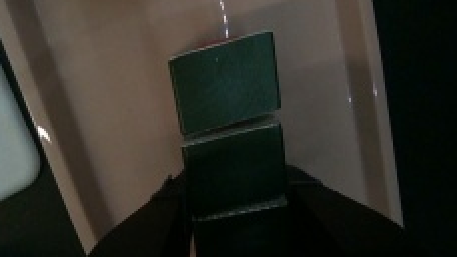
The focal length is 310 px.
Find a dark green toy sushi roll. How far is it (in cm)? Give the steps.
Location: (228, 90)
Opposite edges: (174, 97), (277, 72)
Span in the image = √((277 - 174)² + (97 - 72)²) = 106 px
True span ≈ 3.6 cm
Depth = focal length × true span / span in the image = 310 × 3.6 / 106 = 10.5 cm
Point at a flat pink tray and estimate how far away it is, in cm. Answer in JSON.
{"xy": [142, 10], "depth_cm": 13.9}
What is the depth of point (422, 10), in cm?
16.2
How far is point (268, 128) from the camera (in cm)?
10.8
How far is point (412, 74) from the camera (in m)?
0.17
